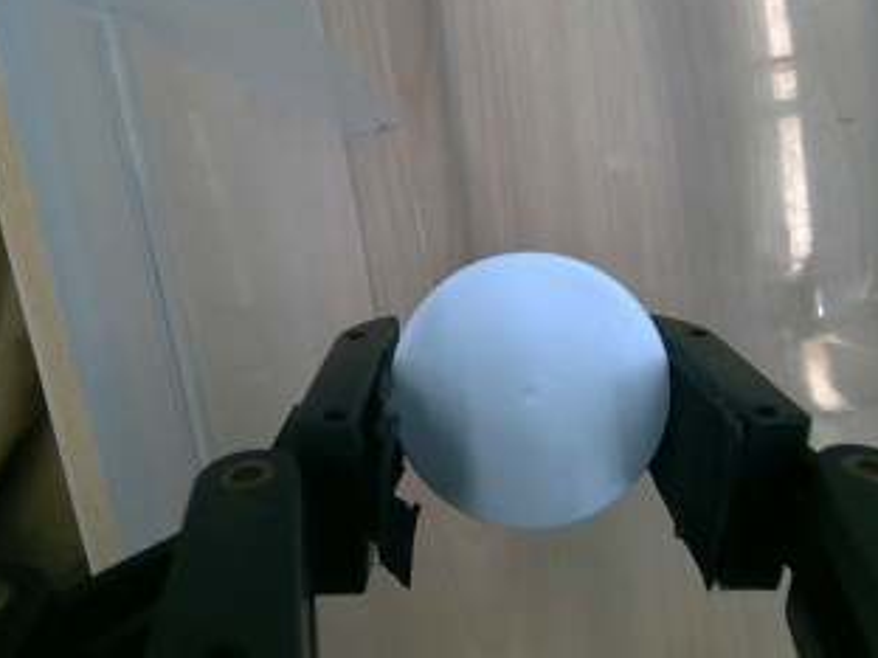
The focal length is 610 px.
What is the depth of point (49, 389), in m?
0.176
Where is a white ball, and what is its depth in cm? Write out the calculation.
Pixel: (530, 397)
Opposite edges: (395, 390), (668, 390)
Size in pixels = 668 − 395 = 273 px
Physical size ≈ 3.9 cm
Distance = focal length × physical size / size in pixels = 610 × 3.9 / 273 = 8.7 cm
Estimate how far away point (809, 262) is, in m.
0.154
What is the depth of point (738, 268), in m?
0.156
